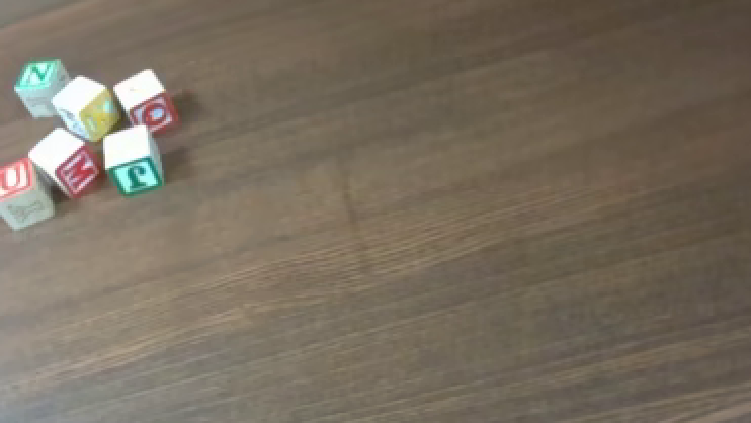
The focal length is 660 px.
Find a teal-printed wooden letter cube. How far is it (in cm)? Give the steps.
Pixel: (130, 150)
Edges: (123, 129), (142, 191)
Size in the image = √((142 − 123)² + (191 − 129)²) = 65 px
Actual size ≈ 4.1 cm
Depth = focal length × actual size / size in the image = 660 × 4.1 / 65 = 41.6 cm
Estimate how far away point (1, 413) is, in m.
0.369
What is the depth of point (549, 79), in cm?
42.0
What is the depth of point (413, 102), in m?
0.433
